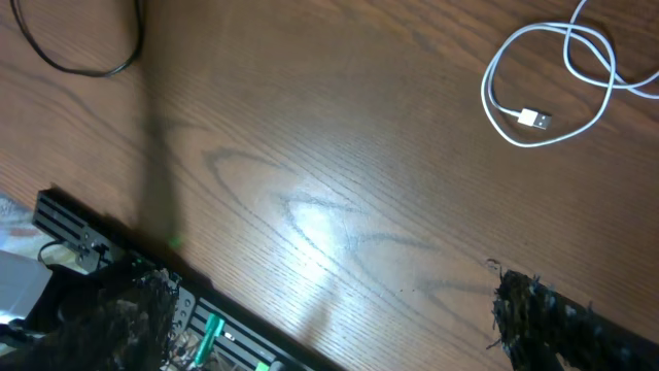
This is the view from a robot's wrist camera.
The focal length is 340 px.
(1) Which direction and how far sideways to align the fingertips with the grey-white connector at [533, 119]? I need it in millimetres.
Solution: right by 196 mm
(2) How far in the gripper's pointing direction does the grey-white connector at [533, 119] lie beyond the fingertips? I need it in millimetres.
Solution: 243 mm
